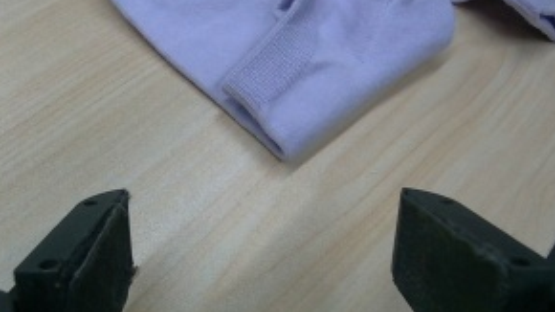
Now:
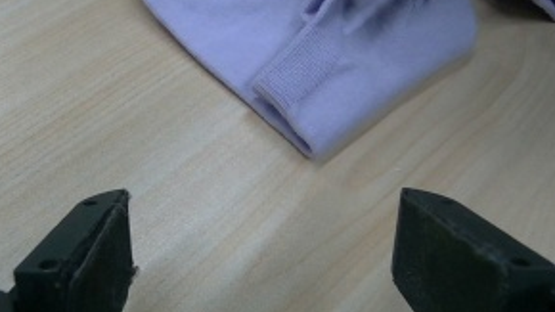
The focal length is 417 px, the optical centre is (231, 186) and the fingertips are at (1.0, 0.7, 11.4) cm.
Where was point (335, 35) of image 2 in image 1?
[309, 32]
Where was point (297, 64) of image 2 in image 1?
[268, 62]
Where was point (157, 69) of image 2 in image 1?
[126, 70]
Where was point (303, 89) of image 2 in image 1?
[274, 88]
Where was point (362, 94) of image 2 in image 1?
[336, 94]
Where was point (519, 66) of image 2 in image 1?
[500, 63]
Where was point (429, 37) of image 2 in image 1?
[406, 32]
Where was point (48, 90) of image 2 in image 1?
[11, 94]
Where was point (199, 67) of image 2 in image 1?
[169, 68]
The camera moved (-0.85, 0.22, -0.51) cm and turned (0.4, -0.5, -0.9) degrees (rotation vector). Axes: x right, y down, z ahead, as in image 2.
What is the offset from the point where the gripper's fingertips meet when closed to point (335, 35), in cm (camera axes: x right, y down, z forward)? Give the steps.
Same point in image 1: (309, 32)
Lens distortion: small
Corrected for the turn = (309, 32) rotated by (-0.4, 0.5, 0.9) degrees = (315, 36)
Disparity in x = 315 - 335 = -20 px
Pixels from centre = 315 - 231 = 84 px
Depth = (focal length * move right - pixels from centre * move ahead) / disparity = (417 * (-0.85) - 84 * (-0.51)) / (-20) = (-354.45 - (-42.84)) / (-20) = -311.61 / (-20) = 15.6 cm
Right of the camera = (x - centre x) * depth / focal length = (335 - 231) * 15.6 / 417 = 3.9 cm
Down from the camera = (y - centre y) * depth / focal length = (35 - 186) * 15.6 / 417 = -5.6 cm
Offset = (right, down, depth) - fingertips = (3.9, -5.6, 15.6) - (1.0, 0.7, 11.4) = (2.9, -6.3, 4.2) cm
Would closing now pinch that exact spot? no
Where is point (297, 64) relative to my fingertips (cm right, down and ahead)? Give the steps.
Same point in image 1: (268, 62)
Lens distortion: small
Corrected for the turn = (268, 62) rotated by (-0.4, 0.5, 0.9) degrees = (274, 66)
Disparity in x = 274 - 297 = -23 px
Pixels from centre = 274 - 231 = 43 px
Depth = (focal length * move right - pixels from centre * move ahead) / disparity = (417 * (-0.85) - 43 * (-0.51)) / (-23) = (-354.45 - (-21.93)) / (-23) = -332.52 / (-23) = 14.5 cm
Right of the camera = (x - centre x) * depth / focal length = (297 - 231) * 14.5 / 417 = 2.3 cm
Down from the camera = (y - centre y) * depth / focal length = (64 - 186) * 14.5 / 417 = -4.2 cm
Offset = (right, down, depth) - fingertips = (2.3, -4.2, 14.5) - (1.0, 0.7, 11.4) = (1.3, -4.9, 3.1) cm
Would closing now pinch that exact spot? no
